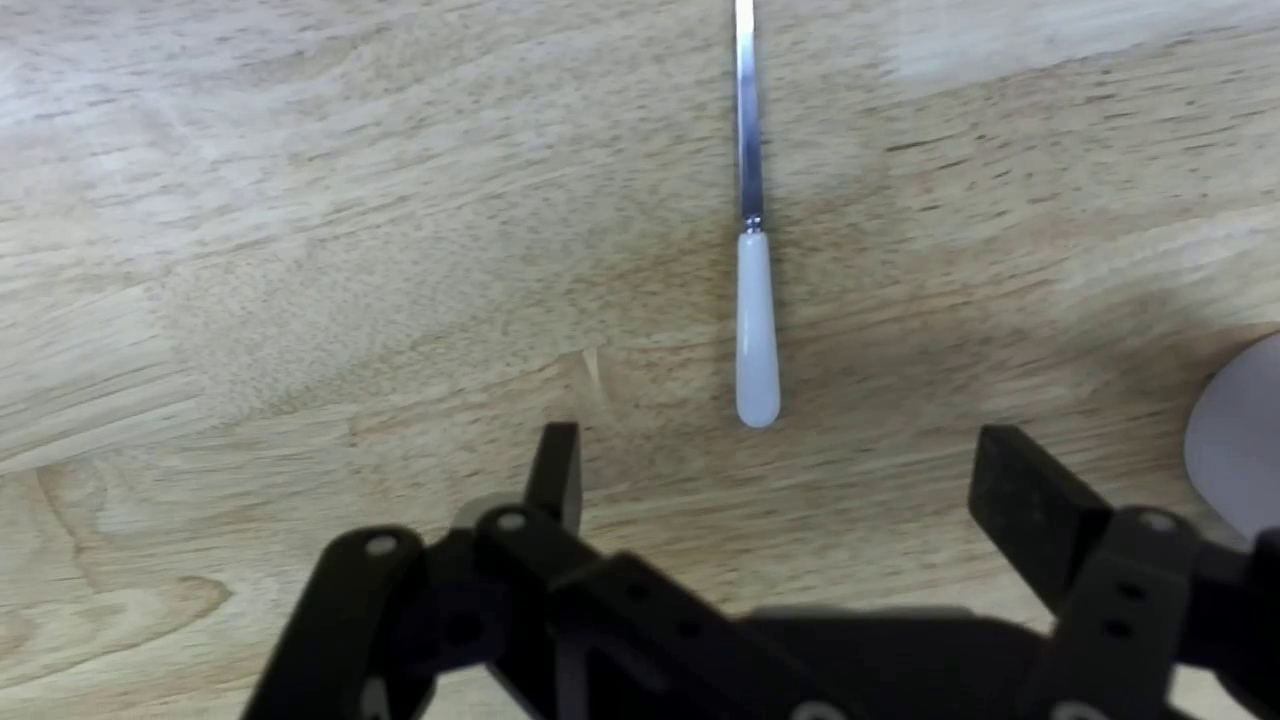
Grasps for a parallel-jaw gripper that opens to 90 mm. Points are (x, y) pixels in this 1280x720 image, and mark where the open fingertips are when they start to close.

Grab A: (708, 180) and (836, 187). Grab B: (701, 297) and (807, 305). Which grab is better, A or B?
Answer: B

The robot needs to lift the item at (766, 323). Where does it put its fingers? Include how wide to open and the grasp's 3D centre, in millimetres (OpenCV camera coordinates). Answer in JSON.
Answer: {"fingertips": [[677, 316], [828, 288]], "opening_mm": 46, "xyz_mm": [33, -19, 222]}

